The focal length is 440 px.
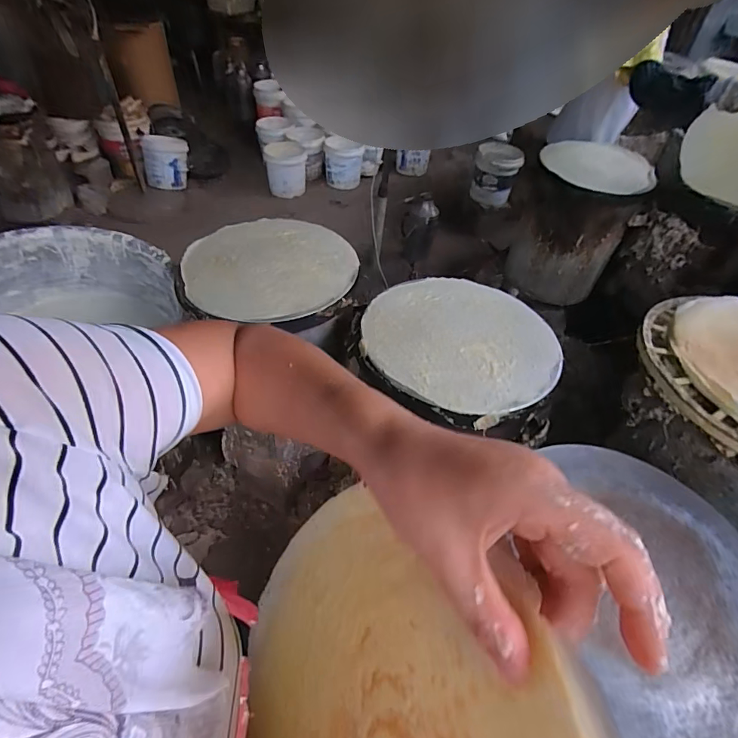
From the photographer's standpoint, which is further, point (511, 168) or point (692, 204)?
point (511, 168)

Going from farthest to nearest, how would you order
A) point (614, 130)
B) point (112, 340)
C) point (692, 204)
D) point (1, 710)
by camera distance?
1. point (614, 130)
2. point (692, 204)
3. point (112, 340)
4. point (1, 710)

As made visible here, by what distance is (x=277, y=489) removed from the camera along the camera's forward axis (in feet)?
4.651

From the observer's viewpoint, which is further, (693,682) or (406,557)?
(693,682)

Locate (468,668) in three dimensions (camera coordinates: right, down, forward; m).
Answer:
(0.043, 0.129, 0.189)

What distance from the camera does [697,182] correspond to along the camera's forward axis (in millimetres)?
1348

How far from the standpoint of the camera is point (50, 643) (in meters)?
0.164

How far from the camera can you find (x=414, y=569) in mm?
240

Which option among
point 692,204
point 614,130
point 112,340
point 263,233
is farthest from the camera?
point 614,130

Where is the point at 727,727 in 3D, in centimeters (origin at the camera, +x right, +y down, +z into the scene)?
(36.3, 36.2, 44.5)

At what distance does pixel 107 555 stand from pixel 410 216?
7.388 feet

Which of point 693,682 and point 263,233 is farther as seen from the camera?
point 263,233

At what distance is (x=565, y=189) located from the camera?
145.0 cm

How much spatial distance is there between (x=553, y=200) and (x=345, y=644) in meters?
1.566

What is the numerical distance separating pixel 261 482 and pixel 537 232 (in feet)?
4.249

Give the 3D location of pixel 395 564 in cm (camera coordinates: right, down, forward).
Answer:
(1.5, 11.3, 25.6)

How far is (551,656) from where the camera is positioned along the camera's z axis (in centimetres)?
16.0

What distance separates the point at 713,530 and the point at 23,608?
0.744 metres

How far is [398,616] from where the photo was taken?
24.3 centimetres

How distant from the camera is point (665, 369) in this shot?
0.693 meters

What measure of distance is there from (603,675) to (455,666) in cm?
39.5

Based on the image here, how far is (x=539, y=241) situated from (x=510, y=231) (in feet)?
2.357

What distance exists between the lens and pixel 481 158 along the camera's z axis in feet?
8.384
